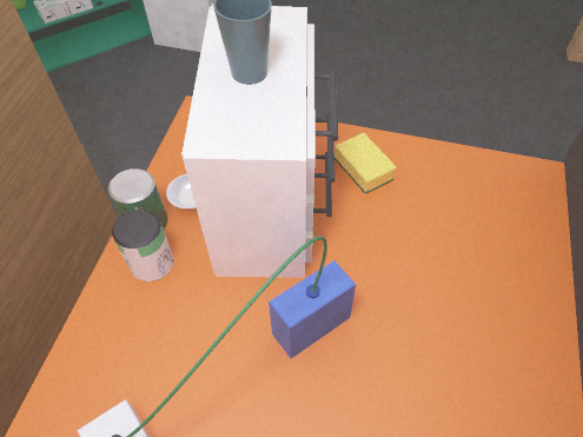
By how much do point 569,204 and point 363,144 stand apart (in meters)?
0.424

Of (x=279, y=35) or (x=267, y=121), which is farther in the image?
(x=279, y=35)

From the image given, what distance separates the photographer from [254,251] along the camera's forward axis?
2.779ft

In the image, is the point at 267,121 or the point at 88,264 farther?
the point at 88,264

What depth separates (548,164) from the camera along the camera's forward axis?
3.482 ft

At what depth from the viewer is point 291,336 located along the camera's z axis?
75.3cm

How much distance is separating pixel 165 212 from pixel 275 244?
0.248 metres

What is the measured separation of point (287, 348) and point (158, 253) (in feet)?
0.847

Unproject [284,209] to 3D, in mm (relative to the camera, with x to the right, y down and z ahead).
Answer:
(-9, -13, 756)

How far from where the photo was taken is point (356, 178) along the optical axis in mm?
1022

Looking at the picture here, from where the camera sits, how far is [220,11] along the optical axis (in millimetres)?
712

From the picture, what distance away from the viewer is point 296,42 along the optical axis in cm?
82.0

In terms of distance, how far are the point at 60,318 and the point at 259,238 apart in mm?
916

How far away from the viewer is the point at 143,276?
892 mm

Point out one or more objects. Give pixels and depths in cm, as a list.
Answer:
- sponge (364, 163): 101.5 cm
- cup (245, 34): 68.8 cm
- can (137, 193): 88.4 cm

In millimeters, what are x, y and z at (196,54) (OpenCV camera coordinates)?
(-444, -771, 2571)

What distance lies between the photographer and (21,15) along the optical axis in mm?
2389
